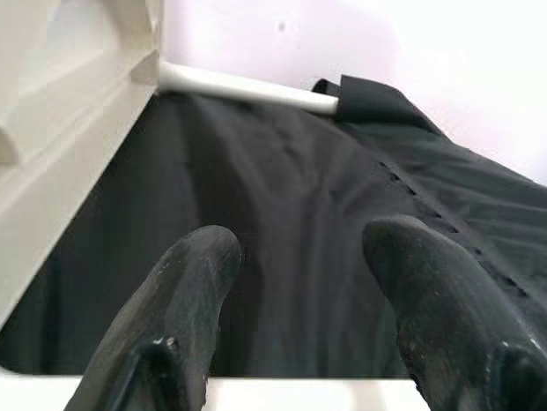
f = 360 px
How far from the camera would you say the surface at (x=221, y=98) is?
44.9 cm
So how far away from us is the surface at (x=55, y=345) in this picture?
13.9 cm
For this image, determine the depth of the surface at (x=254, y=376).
14.1 cm
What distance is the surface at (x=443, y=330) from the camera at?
6.5 cm
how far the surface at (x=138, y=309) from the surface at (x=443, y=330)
5.5 cm
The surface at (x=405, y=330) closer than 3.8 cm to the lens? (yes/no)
no
